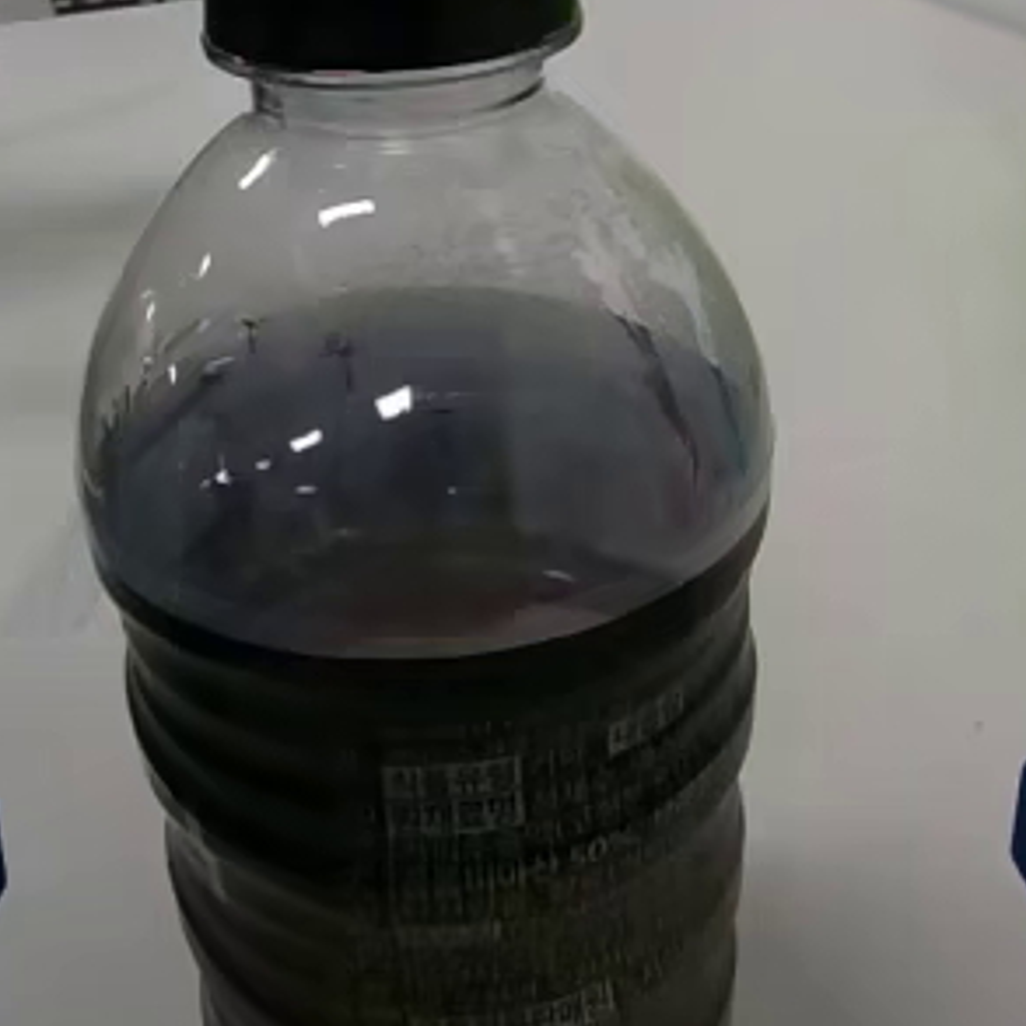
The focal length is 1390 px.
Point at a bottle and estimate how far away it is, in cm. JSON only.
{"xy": [425, 502], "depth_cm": 11.1}
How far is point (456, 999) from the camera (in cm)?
13.6
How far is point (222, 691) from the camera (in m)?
0.120
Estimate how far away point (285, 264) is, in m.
0.112
